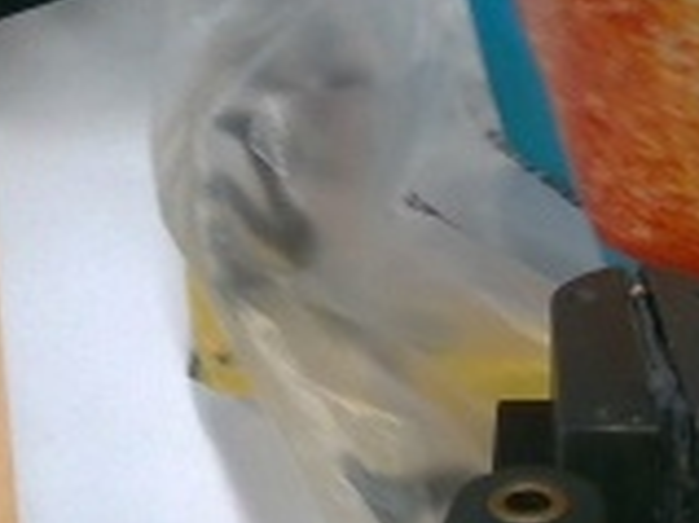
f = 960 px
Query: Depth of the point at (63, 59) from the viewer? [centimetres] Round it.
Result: About 34 centimetres
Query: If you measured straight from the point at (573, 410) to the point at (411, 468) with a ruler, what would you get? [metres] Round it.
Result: About 0.09 metres
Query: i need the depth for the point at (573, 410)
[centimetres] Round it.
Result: About 8 centimetres
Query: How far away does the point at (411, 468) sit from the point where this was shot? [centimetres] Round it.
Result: About 17 centimetres
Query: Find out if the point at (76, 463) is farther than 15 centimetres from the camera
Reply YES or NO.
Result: YES
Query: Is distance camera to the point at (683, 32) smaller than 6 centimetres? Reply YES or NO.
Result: NO
